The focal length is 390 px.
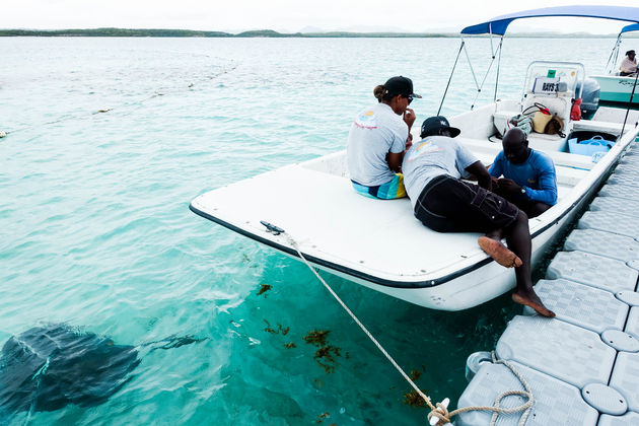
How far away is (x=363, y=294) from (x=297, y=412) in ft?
5.06

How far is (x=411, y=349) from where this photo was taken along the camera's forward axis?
11.6ft

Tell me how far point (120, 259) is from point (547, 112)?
7604 millimetres

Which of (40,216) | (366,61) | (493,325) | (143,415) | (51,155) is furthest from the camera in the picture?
(366,61)

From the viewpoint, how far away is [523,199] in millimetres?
3990

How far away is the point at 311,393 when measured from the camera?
3178 millimetres

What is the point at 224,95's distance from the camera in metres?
19.1

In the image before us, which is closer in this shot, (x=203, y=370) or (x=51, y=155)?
(x=203, y=370)

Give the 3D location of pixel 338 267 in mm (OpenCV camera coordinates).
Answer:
(136, 394, 2863)

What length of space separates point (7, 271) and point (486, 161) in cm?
660

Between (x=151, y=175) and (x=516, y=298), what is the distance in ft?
25.4

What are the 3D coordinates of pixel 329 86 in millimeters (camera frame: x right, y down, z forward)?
(540, -7074, 22062)

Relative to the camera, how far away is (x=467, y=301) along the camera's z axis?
3053 mm

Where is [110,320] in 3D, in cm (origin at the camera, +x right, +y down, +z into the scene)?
(-226, 115, 425)

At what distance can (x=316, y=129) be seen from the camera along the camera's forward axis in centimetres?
1288

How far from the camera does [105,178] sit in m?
8.43

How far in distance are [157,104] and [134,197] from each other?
10.5 meters

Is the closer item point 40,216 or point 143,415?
point 143,415

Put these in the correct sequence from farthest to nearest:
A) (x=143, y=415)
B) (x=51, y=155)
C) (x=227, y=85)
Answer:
(x=227, y=85) → (x=51, y=155) → (x=143, y=415)

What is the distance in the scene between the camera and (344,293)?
430 cm

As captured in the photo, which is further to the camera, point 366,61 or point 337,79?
point 366,61

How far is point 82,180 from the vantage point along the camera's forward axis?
8.31 meters

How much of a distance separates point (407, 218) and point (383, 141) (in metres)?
0.73
